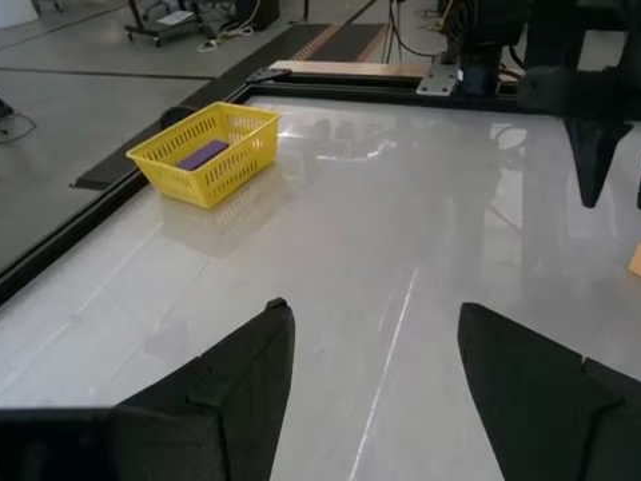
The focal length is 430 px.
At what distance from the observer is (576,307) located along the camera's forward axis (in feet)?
1.07

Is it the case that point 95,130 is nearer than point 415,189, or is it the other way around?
point 415,189

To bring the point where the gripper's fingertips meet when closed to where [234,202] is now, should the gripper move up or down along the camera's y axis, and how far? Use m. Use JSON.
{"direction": "up", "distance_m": 0.063}

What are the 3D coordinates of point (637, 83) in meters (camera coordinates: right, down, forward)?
(0.216, -0.107, 0.283)

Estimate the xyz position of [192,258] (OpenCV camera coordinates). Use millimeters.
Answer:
(-124, 18, 428)

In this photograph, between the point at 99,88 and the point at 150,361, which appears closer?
the point at 150,361

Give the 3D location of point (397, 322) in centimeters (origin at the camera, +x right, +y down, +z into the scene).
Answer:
(6.1, 6.5, 33.9)

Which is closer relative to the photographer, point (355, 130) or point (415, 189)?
point (415, 189)

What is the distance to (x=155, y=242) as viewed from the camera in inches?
17.97

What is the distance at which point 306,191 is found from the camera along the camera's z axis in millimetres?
495

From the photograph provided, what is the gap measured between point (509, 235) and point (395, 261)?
0.11 metres

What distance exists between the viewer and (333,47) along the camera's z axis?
11.023ft

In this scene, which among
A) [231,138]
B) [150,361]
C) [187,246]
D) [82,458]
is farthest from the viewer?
[231,138]

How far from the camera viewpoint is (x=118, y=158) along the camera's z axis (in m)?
2.48

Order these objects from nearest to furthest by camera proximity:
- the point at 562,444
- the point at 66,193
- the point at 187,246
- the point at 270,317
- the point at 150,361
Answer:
the point at 562,444 < the point at 270,317 < the point at 150,361 < the point at 187,246 < the point at 66,193

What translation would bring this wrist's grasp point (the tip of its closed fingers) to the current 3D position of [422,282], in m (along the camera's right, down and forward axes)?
(0.073, 0.016, 0.259)

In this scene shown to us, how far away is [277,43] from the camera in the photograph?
11.902 feet

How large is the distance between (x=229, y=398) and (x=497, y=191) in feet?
1.47

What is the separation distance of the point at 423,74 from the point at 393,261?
424mm

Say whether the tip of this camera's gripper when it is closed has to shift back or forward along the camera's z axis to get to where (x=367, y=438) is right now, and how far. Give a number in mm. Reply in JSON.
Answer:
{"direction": "forward", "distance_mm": 163}

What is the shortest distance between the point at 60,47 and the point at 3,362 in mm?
5102

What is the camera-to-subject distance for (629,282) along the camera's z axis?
13.41 inches

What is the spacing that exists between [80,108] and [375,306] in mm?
3406

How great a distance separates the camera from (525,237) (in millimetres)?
396

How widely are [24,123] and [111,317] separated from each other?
3337 mm

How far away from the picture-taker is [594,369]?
0.222 feet

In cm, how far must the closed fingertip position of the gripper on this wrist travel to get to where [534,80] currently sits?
26.4
